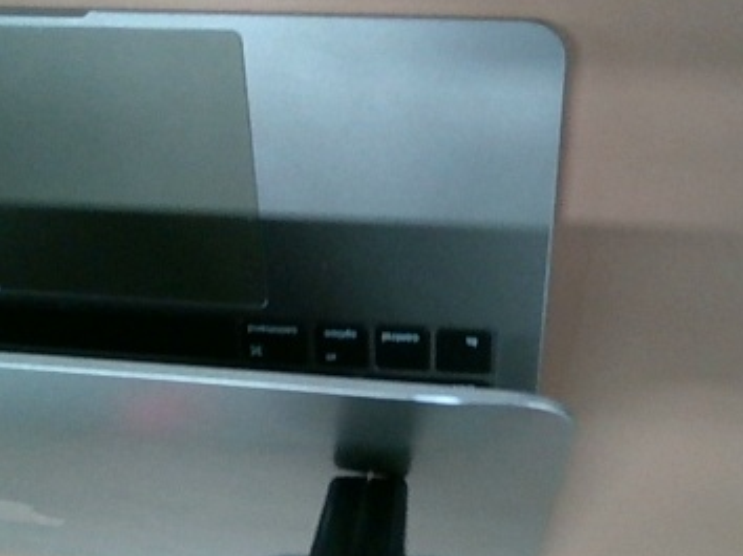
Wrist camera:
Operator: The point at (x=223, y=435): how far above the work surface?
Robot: about 8.7 cm
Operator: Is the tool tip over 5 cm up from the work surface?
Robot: yes
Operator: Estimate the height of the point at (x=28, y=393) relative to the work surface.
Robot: about 9.0 cm
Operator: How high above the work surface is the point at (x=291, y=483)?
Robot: about 8.0 cm
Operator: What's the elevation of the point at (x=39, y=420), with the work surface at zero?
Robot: about 8.5 cm
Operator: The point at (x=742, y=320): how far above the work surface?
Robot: about 0.0 cm
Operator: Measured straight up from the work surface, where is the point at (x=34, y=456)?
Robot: about 7.8 cm
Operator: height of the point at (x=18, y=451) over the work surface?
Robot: about 7.8 cm
